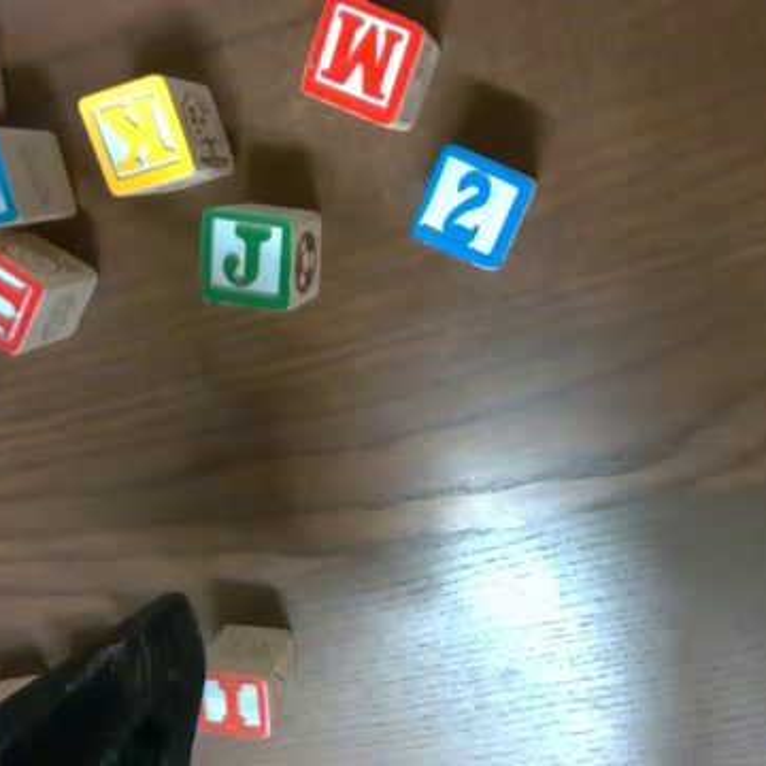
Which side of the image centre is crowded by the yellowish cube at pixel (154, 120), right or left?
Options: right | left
left
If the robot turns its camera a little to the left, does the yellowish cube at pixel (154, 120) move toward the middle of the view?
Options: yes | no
yes
